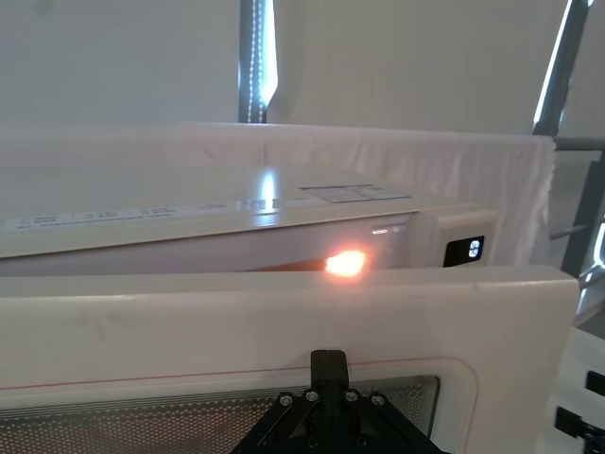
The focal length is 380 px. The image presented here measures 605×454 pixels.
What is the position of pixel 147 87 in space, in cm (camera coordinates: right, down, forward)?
(-28.6, -25.2, 67.3)

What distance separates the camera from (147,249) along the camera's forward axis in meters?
0.198

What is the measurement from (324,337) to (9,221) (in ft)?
0.649

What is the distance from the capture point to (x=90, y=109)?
24.80 inches

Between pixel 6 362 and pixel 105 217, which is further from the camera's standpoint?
pixel 105 217

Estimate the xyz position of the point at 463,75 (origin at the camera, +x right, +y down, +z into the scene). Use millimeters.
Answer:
(500, -483, 1182)

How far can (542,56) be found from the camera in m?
1.443

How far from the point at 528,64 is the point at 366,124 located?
0.867m

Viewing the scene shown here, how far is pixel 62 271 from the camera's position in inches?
7.04

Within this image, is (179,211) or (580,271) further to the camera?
(580,271)

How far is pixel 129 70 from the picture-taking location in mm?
650

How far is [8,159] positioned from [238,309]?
0.399 meters

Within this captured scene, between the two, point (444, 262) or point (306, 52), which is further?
point (306, 52)

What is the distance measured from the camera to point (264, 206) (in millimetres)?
290

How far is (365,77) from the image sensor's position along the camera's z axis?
3.110 feet

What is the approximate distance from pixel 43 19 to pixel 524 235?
49.56 inches

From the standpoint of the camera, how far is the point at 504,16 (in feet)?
4.025
